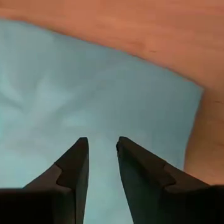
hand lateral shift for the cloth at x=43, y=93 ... Left by 0.06 meters
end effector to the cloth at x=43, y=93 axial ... 0.12 meters
